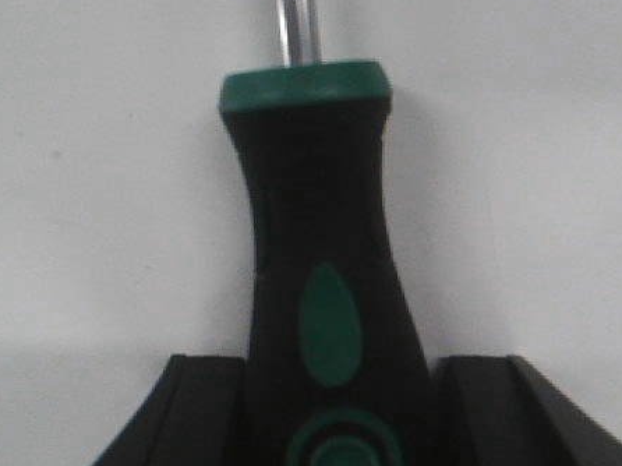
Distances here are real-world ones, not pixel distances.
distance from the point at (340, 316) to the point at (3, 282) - 68 millimetres
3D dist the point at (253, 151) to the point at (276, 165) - 4 millimetres
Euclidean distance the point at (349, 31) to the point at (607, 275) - 60 millimetres
